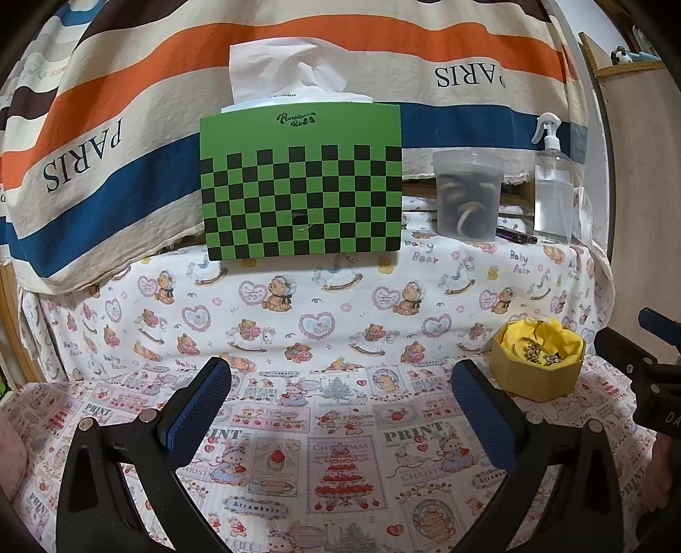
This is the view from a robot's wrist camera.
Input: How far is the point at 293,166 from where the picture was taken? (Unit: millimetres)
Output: about 193 mm
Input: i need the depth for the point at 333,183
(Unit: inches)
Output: about 7.9 in
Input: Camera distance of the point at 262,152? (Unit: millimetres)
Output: about 186 mm
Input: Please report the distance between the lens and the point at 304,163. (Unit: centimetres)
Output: about 19.3 cm
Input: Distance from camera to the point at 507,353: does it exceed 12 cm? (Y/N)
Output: Y
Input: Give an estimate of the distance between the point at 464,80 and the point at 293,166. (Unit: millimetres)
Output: about 291 mm
